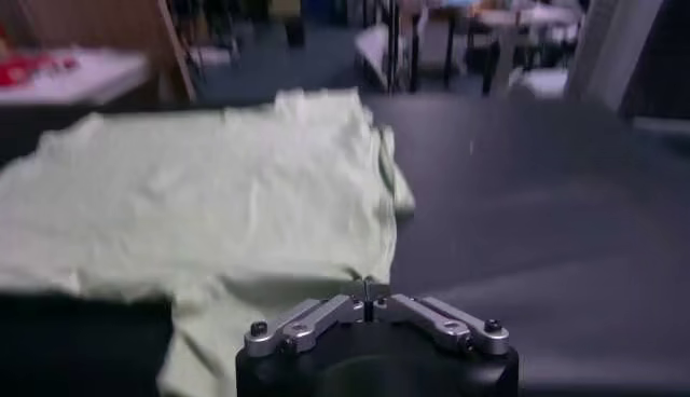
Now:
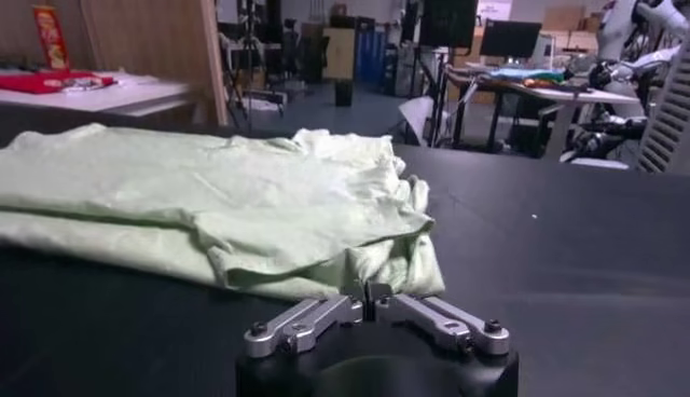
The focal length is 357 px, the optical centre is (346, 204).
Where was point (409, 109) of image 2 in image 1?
[365, 44]
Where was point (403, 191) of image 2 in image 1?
[373, 139]
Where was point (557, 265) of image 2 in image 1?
[484, 178]
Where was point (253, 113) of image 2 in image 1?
[206, 68]
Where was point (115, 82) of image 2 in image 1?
[77, 62]
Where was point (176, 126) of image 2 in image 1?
[164, 105]
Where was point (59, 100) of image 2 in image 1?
[30, 93]
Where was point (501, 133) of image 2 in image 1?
[457, 56]
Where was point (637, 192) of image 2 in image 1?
[549, 113]
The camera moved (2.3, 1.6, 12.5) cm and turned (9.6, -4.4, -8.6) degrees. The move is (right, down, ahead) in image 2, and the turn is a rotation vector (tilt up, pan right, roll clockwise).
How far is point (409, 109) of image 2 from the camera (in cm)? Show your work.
Match in image 1: (365, 44)
Lens distortion: small
Without the rotation = (365, 44) rotated by (-9.6, 4.4, 8.6) degrees = (409, 116)
Parallax in y = 116 - 109 = 7 px, too small to triangulate
Depth by eye ≈ 315.6 cm
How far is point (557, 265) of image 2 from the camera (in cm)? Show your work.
Match in image 1: (484, 178)
Lens distortion: small
Without the rotation = (484, 178) rotated by (-9.6, 4.4, 8.6) degrees = (515, 262)
Parallax in x = 515 - 557 = -42 px
Pixels from centre = 515 - 346 = 169 px
Depth = (focal length * move right - pixels from centre * move ahead) / parallax = (357 * 2.3 - 169 * 12.5) / (-42) = (821.1 - 2112.5) / (-42) = -1291.4 / (-42) = 30.7 cm
